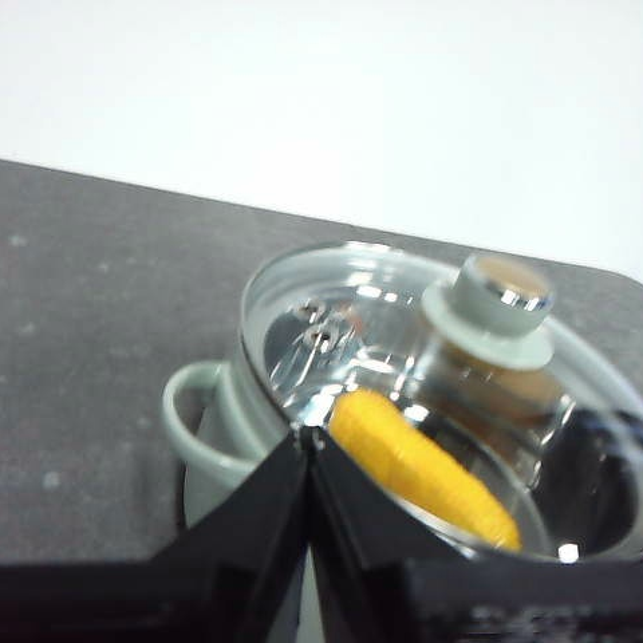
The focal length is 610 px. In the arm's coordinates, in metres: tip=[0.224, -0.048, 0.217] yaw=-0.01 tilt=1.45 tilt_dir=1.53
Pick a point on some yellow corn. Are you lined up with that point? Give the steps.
Yellow corn: pixel (425, 466)
Spot straight below the gripper: below the picture
Offset right in the picture ≈ 0.093 m
Offset up in the picture ≈ 0.135 m
Picture right, in the arm's axes = (cos(yaw), sin(yaw)) = (cos(-0.01), sin(-0.01)) = (1.000, -0.010)
Picture up, in the arm's axes = (-sin(yaw), cos(yaw)) = (0.010, 1.000)
Move = offset right × picture right + offset up × picture up = 0.093 × (1.000, -0.010) + 0.135 × (0.010, 1.000) = (0.094, 0.134) m
Goal = tip + move = (0.224, -0.048) + (0.094, 0.134) = (0.318, 0.086) m
Length of the move = √(0.094² + 0.134²) = 0.164 m
Lined up (within 0.02 m)? 0.164 ≥ 0.02, so no
